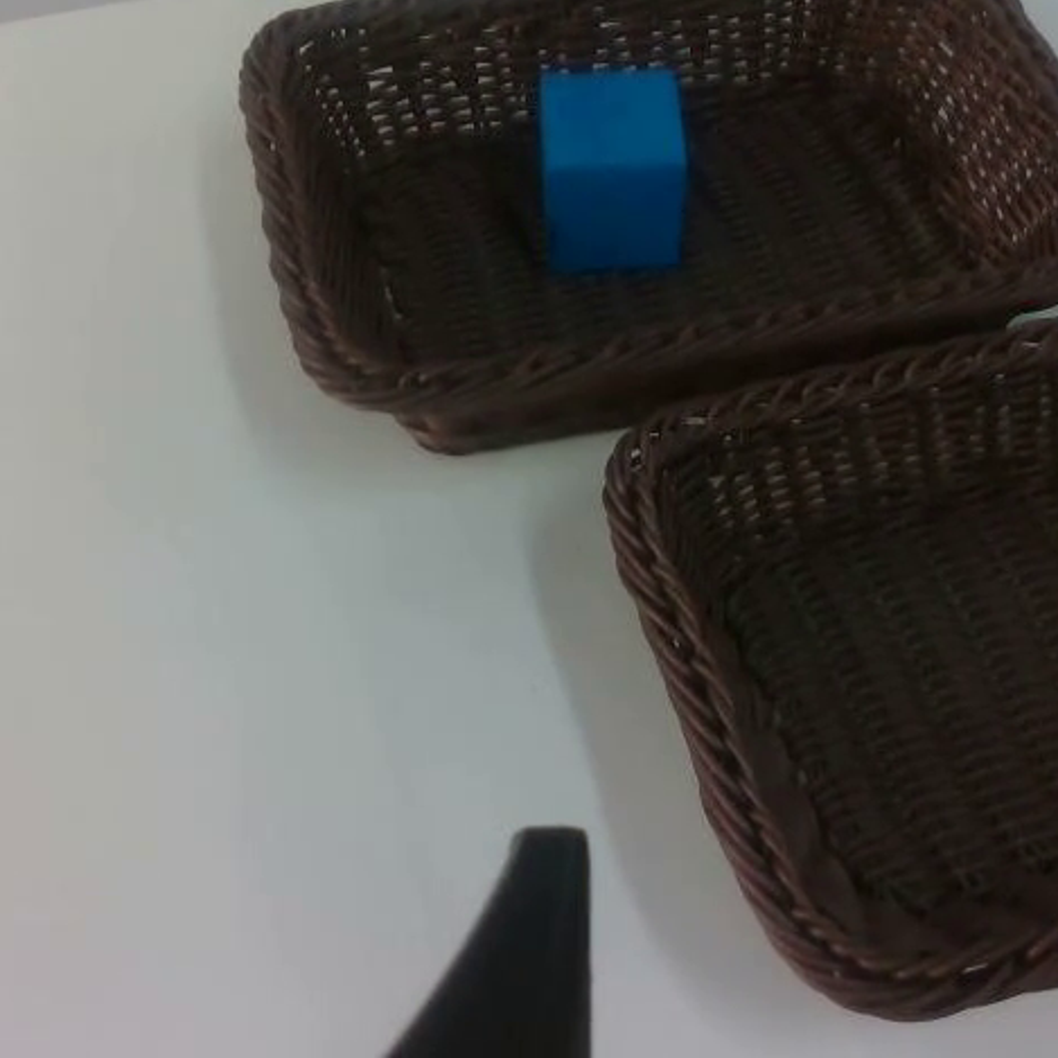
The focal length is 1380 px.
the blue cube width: 4.9 centimetres
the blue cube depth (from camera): 48.4 centimetres
